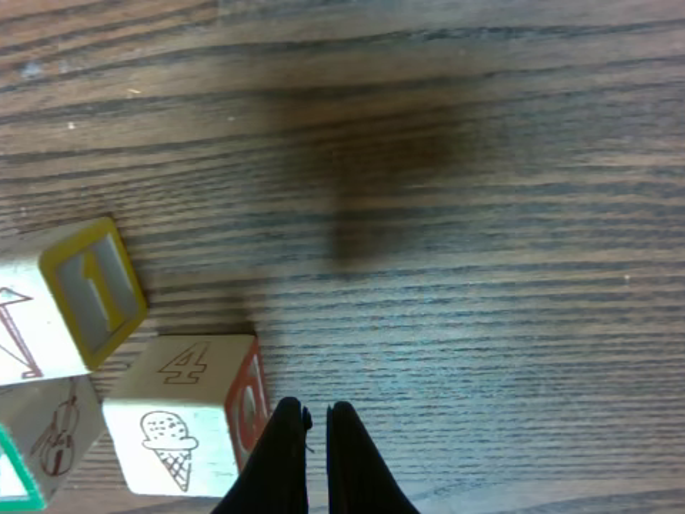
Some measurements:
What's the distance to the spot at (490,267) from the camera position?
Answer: Approximately 4.5 in.
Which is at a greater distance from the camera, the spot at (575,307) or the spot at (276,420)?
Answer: It's the spot at (575,307).
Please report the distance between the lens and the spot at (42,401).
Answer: It's roughly 4.8 in from the lens.
